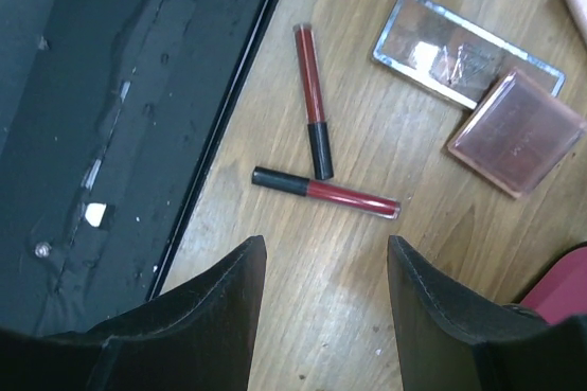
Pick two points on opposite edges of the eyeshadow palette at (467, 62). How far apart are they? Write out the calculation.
Physical size ≈ 5.2 cm
Opposite edges: (448, 99), (485, 31)
Apparent size = √((485 - 448)² + (99 - 31)²) = 77 px
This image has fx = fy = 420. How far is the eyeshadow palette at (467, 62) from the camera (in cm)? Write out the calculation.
Distance = focal length · physical size / apparent size = 420 · 5.2 / 77 = 28.4 cm
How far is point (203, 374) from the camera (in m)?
0.085
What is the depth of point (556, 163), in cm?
28.4
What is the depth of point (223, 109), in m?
0.288
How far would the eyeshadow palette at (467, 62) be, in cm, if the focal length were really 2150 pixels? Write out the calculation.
Distance = focal length · physical size / apparent size = 2150 · 5.2 / 77 = 145.2 cm
